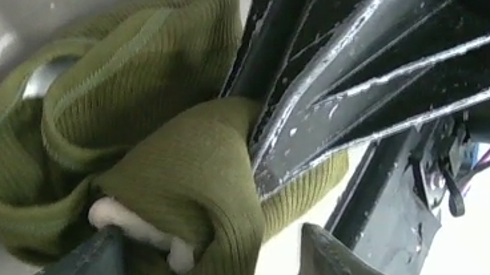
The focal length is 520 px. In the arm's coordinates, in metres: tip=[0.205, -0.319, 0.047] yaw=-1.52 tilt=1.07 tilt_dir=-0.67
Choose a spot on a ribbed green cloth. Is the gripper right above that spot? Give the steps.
Ribbed green cloth: pixel (133, 126)
Where the gripper would land: (128, 219)
Gap right in the picture ~ -0.007 m
Gap up in the picture ~ 0.031 m
Picture right, in the arm's axes = (cos(yaw), sin(yaw)) = (cos(-1.52), sin(-1.52)) = (0.051, -0.999)
Picture up, in the arm's axes = (-sin(yaw), cos(yaw)) = (0.999, 0.051)
Move = gap right * picture right + gap up * picture up = -0.007 * (0.051, -0.999) + 0.031 * (0.999, 0.051) = (0.031, 0.009) m
New position = tip + move = (0.205, -0.319) + (0.031, 0.009) = (0.236, -0.310) m
Distance to move = sqrt(0.031**2 + 0.009**2) = 0.032 m
Lined up (within 0.02 m)? 0.032 >= 0.02, so no
